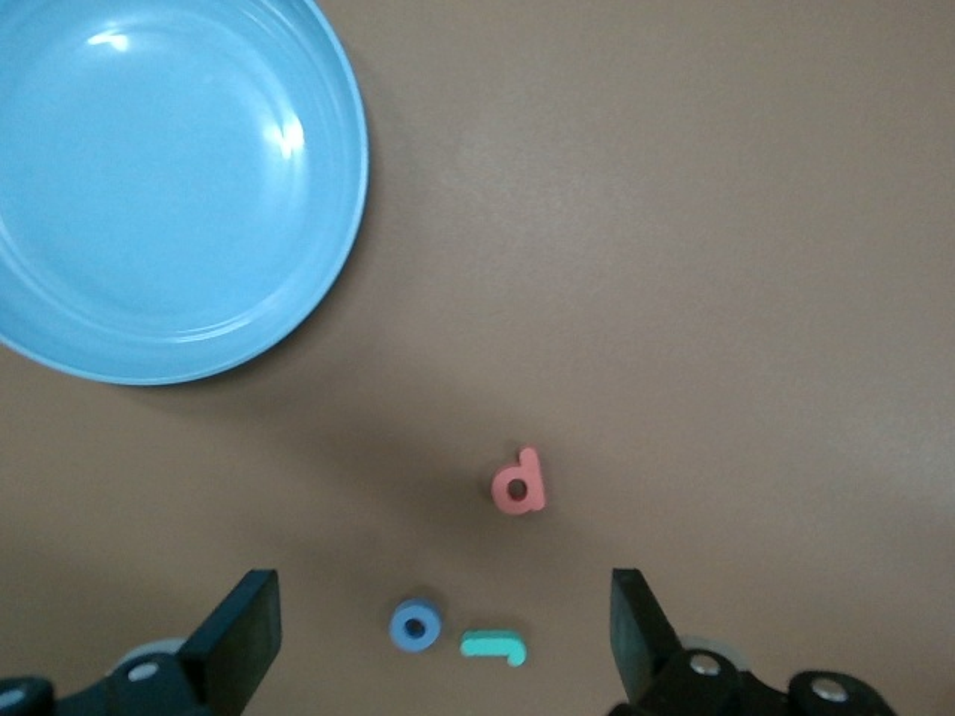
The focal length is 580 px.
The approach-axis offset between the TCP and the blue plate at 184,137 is 11cm.
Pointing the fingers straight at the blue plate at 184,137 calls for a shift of 13cm to the left and 16cm up.
